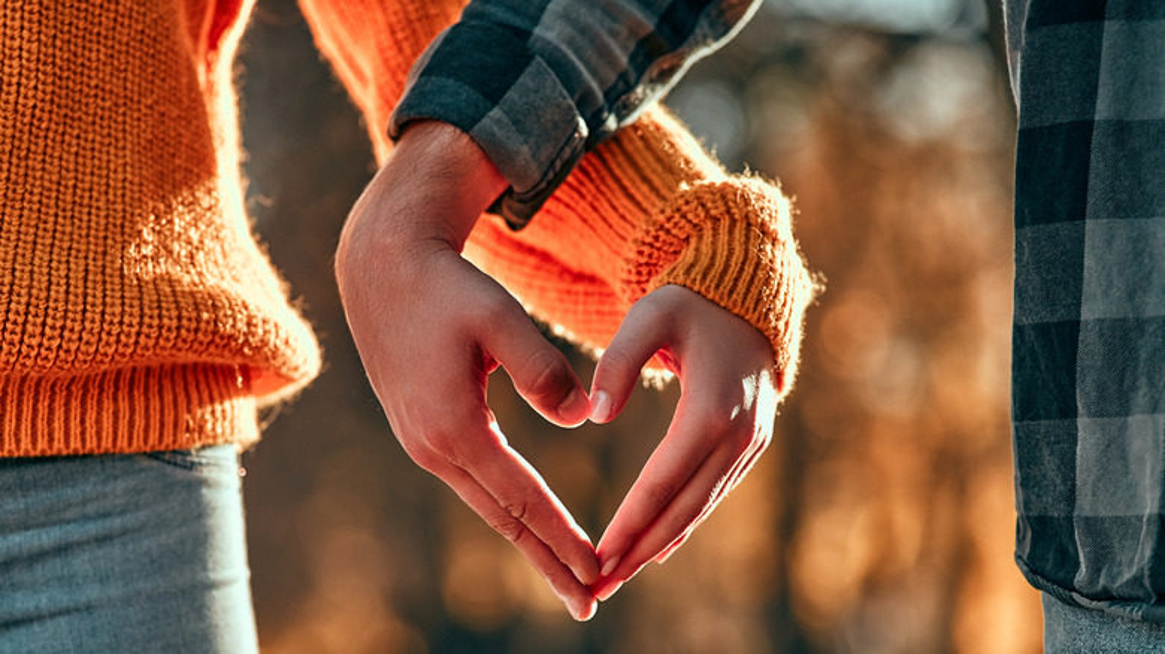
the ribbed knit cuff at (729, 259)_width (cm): 7.2
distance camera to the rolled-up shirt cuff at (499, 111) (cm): 68.4
